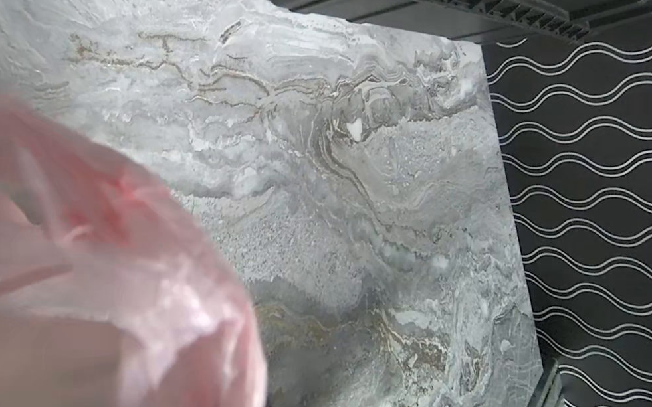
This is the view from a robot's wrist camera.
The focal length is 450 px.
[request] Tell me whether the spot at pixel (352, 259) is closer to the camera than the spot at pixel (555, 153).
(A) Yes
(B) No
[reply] (A)
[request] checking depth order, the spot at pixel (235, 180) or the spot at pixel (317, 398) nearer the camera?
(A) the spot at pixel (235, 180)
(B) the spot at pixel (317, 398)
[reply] (A)
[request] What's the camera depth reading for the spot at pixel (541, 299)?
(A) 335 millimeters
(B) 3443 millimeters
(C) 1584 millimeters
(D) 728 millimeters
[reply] (D)
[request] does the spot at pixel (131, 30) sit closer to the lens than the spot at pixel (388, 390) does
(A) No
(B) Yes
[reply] (B)
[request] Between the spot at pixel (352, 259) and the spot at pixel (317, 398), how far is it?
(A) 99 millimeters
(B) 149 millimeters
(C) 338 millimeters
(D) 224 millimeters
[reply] (A)
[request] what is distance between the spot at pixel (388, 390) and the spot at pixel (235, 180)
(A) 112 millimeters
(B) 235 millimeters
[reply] (B)
